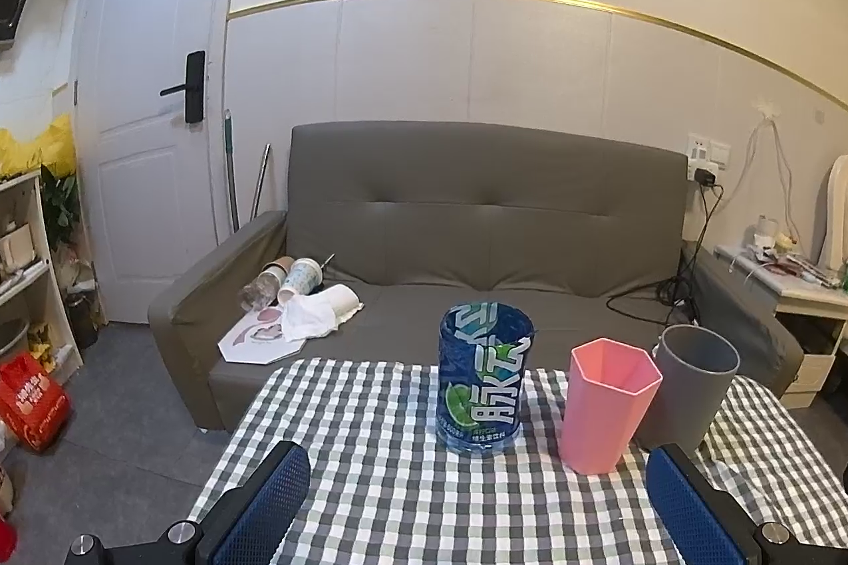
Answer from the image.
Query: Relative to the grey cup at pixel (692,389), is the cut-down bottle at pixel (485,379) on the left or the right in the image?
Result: Left.
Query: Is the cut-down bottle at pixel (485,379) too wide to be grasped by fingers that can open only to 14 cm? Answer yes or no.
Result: No.
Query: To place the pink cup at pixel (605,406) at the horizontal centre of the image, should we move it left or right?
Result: Left.
